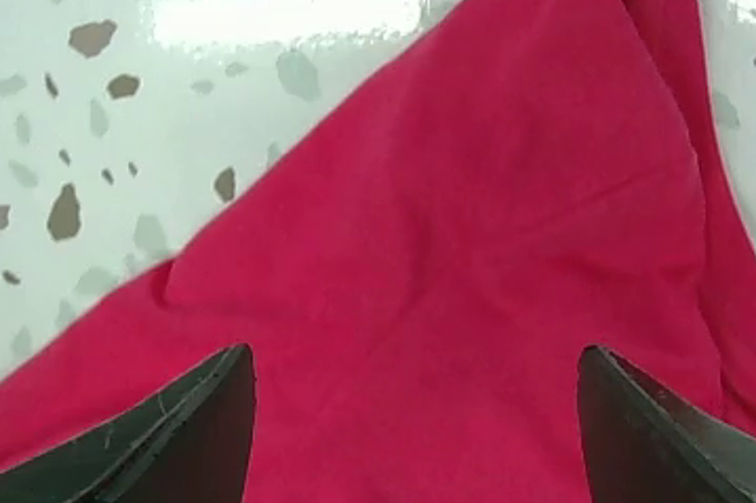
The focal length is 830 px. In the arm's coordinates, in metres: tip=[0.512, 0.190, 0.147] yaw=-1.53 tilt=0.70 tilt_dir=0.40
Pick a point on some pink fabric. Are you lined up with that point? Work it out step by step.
Pink fabric: pixel (514, 203)
Spot straight below the gripper: (526, 238)
Gap right in the picture ≈ -0.004 m
Gap up in the picture ≈ 0.011 m
Picture right, in the arm's axes = (cos(yaw), sin(yaw)) = (cos(-1.53), sin(-1.53)) = (0.041, -0.999)
Picture up, in the arm's axes = (-sin(yaw), cos(yaw)) = (0.999, 0.041)
Move = gap right × picture right + gap up × picture up = -0.004 × (0.041, -0.999) + 0.011 × (0.999, 0.041) = (0.011, 0.004) m
Goal = tip + move = (0.512, 0.190) + (0.011, 0.004) = (0.523, 0.194) m
Distance to move = √(0.011² + 0.004²) = 0.012 m
Lined up (within 0.02 m)? 0.012 < 0.02, so yes
